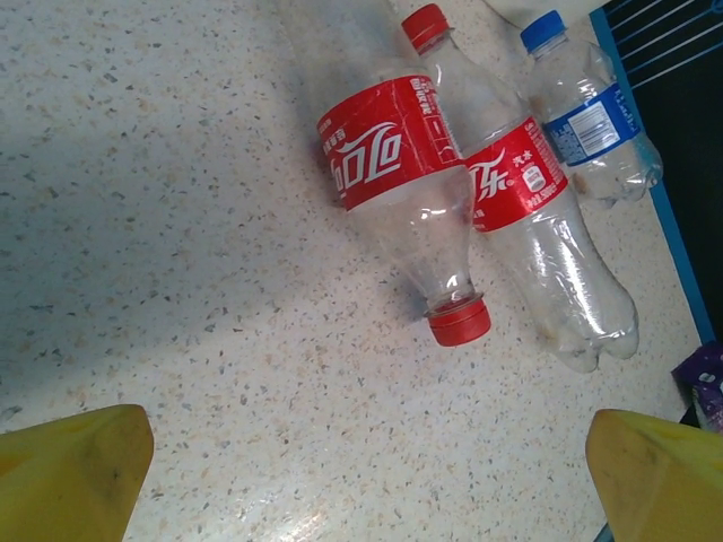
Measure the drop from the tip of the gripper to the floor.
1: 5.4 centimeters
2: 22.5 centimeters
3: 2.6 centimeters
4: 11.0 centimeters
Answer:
4: 11.0 centimeters
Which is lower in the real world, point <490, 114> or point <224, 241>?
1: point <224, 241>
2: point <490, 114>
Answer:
1: point <224, 241>
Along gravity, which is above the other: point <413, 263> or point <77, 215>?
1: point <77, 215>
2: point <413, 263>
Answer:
2: point <413, 263>
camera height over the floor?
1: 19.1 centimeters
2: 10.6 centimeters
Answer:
1: 19.1 centimeters
